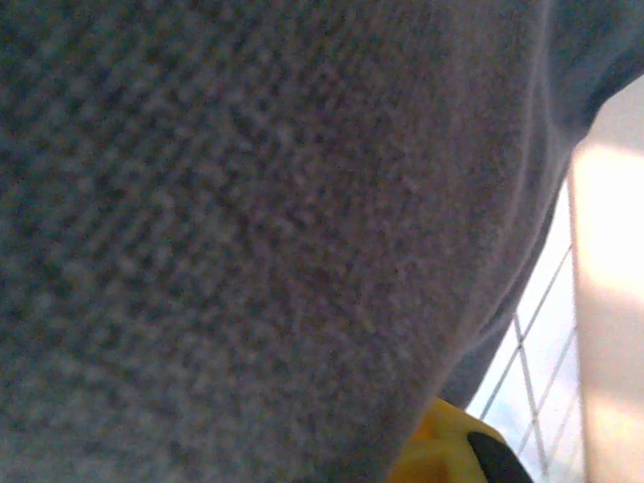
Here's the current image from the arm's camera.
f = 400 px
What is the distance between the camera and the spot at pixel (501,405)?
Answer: About 25.5 centimetres from the camera.
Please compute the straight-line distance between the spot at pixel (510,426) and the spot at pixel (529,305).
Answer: ~8.9 centimetres
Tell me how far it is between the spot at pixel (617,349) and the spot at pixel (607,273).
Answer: About 10.2 centimetres apart.
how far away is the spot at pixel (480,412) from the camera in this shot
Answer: Somewhere near 23.2 centimetres.
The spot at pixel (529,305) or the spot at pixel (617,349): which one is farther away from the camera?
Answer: That would be the spot at pixel (617,349).
